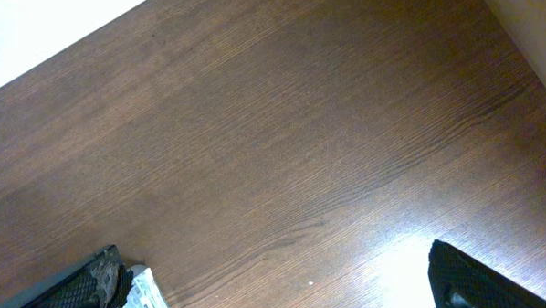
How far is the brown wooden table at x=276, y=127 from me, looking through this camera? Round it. I'd estimate 43 cm.
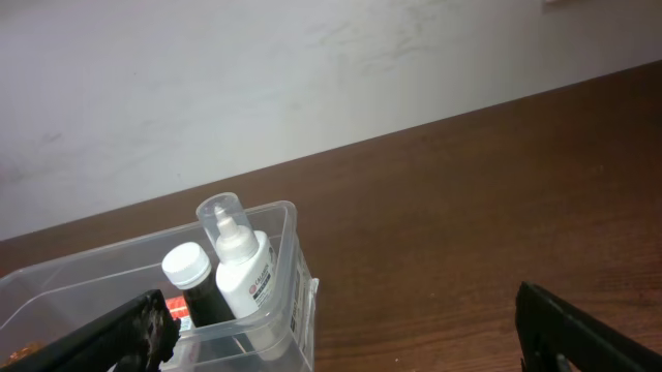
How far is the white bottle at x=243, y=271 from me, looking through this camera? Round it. I'd estimate 24 cm.
